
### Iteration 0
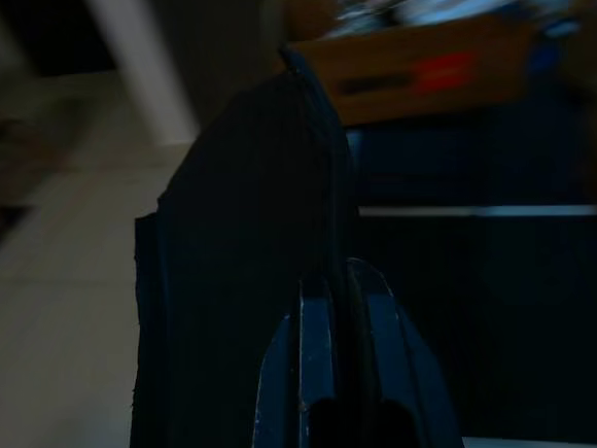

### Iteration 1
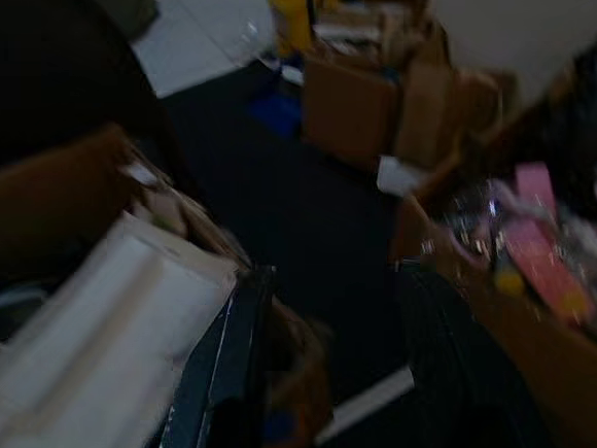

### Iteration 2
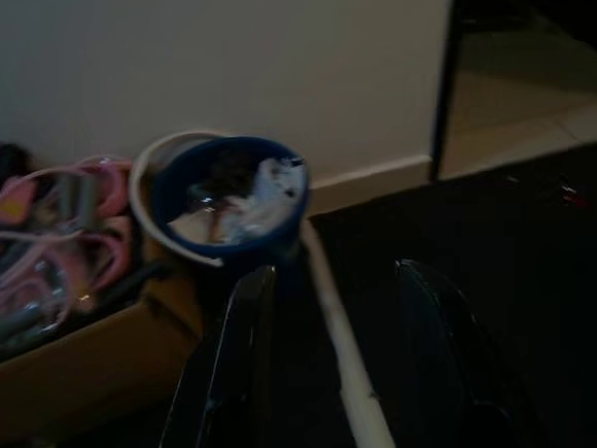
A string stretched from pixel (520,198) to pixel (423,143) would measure 27.5 cm.
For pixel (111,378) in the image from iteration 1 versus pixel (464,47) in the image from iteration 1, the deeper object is pixel (464,47) in the image from iteration 1.
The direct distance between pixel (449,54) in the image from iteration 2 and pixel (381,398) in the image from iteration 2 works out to 69.3 cm.
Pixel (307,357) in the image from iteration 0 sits 7.3 cm from the camera.
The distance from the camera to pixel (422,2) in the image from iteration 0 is 71.3 cm.
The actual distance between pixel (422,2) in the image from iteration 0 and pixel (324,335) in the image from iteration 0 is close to 78.2 cm.
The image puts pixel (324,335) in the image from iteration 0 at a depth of 7.7 cm.
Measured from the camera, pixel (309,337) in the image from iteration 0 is 7.7 cm away.
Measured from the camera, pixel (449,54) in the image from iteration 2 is 85.2 cm away.
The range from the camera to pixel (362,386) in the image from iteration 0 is 7.1 cm.
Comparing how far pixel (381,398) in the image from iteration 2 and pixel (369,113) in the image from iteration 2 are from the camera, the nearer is pixel (381,398) in the image from iteration 2.
